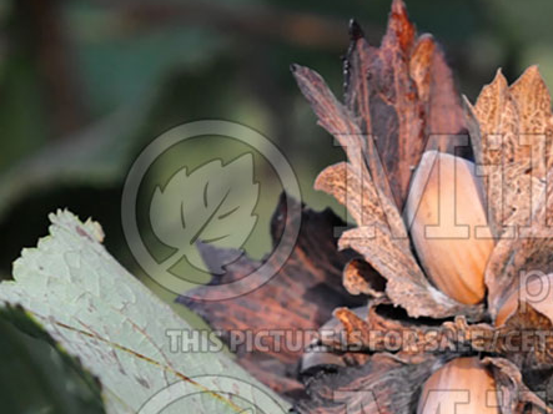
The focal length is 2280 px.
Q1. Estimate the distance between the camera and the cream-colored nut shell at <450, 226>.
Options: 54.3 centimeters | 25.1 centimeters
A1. 25.1 centimeters

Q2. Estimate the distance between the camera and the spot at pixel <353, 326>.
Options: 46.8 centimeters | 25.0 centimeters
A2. 25.0 centimeters

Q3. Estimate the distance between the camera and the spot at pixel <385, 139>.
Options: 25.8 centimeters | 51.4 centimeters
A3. 25.8 centimeters

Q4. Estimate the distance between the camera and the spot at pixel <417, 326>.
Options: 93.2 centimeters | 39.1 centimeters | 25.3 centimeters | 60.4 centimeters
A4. 25.3 centimeters

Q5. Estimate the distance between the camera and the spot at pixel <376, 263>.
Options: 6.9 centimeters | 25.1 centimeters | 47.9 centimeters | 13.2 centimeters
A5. 25.1 centimeters

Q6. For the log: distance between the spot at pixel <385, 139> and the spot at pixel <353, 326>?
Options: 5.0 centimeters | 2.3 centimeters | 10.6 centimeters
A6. 2.3 centimeters

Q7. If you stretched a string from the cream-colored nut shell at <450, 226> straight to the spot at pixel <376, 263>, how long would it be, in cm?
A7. 0.9 centimeters

